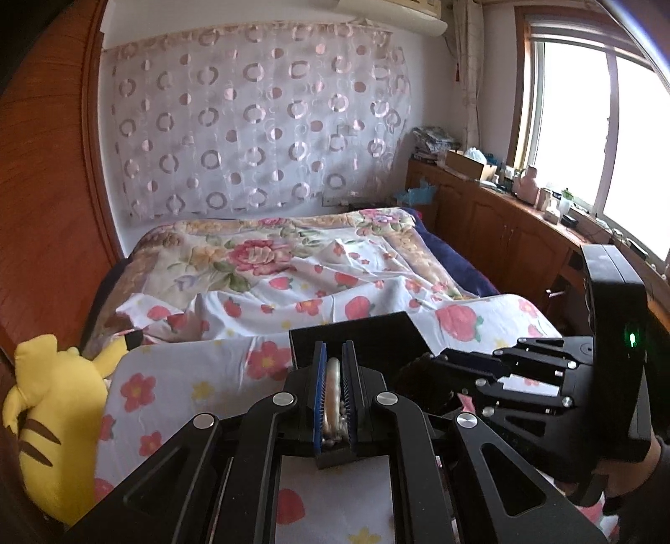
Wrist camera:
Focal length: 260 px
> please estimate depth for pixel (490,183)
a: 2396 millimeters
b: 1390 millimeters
b: 1390 millimeters
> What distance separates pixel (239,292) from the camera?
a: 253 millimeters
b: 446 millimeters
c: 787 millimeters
c: 787 millimeters
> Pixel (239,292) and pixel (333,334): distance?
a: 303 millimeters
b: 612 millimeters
b: 612 millimeters
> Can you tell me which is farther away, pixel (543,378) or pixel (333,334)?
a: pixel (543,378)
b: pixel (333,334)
b: pixel (333,334)
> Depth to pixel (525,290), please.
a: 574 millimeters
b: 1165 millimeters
b: 1165 millimeters
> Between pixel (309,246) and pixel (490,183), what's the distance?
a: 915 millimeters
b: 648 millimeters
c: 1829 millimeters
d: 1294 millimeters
d: 1294 millimeters
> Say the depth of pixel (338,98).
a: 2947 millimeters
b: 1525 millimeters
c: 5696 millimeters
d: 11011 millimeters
b: 1525 millimeters
